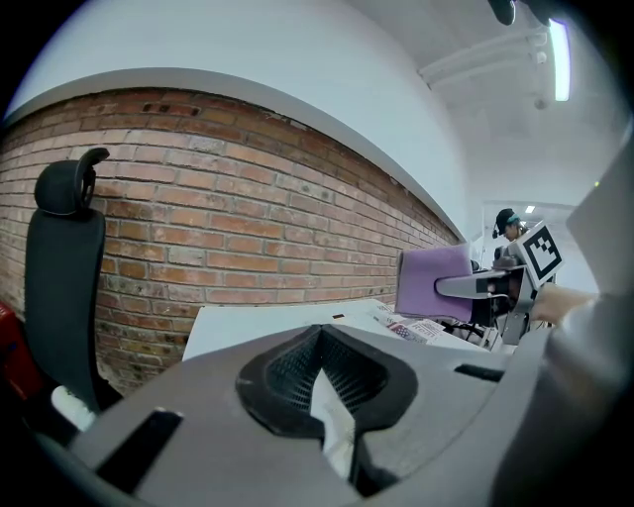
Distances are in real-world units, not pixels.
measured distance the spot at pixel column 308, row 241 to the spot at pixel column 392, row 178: 65.8 centimeters
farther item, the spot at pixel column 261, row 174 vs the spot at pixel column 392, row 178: The spot at pixel column 392, row 178
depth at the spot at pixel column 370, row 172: 68.8 centimeters
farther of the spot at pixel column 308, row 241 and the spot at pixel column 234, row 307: The spot at pixel column 308, row 241
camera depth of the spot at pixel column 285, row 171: 48.5 centimeters
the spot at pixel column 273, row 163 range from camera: 46.0 centimeters
